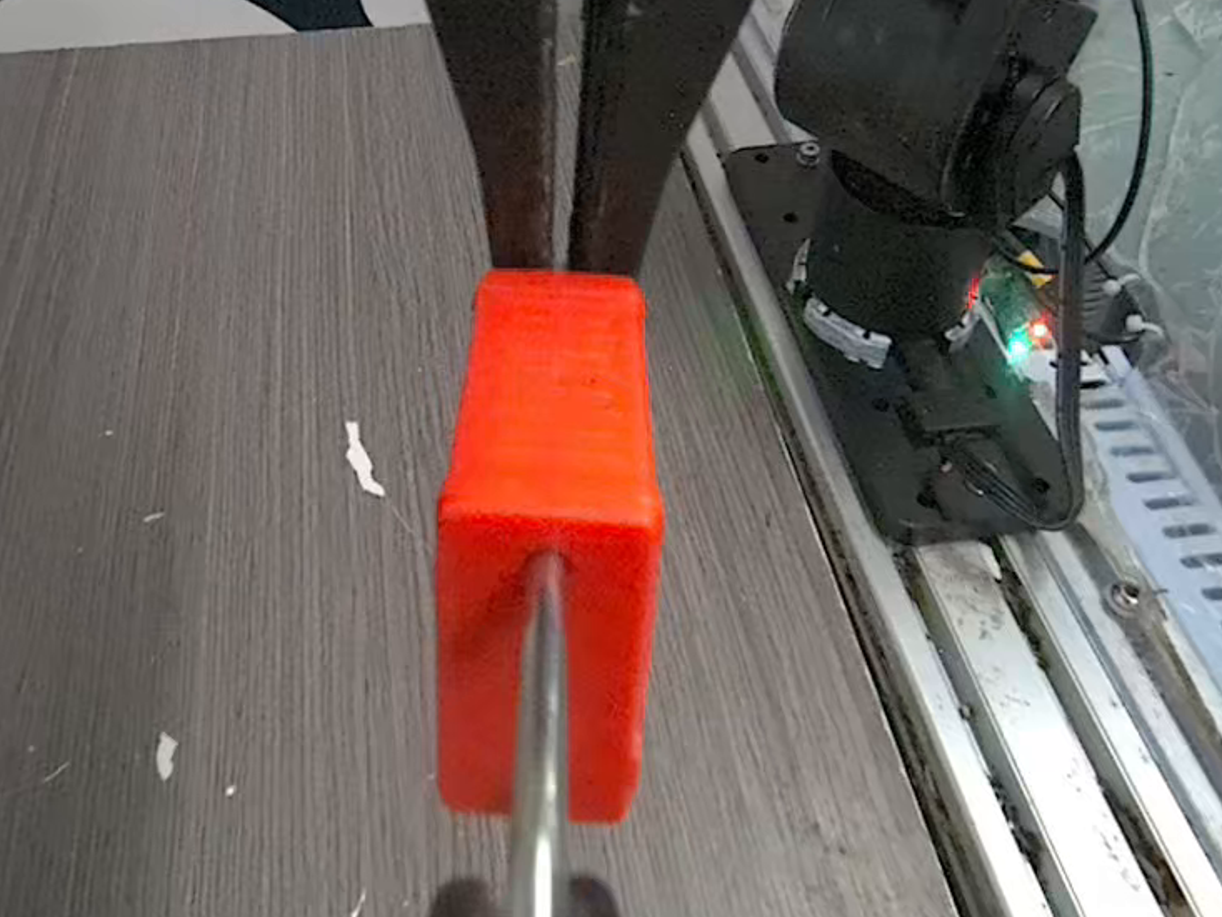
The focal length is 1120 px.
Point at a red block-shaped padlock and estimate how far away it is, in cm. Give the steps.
Position in the image: (554, 479)
Edge pixels: (438, 535), (659, 553)
Span in pixels = √((659 − 438)² + (553 − 535)²) = 222 px
True span ≈ 1.9 cm
Distance = focal length × true span / span in pixels = 1120 × 1.9 / 222 = 9.6 cm
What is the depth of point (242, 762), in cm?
31.8
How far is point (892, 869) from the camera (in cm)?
30.1
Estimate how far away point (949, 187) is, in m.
0.347
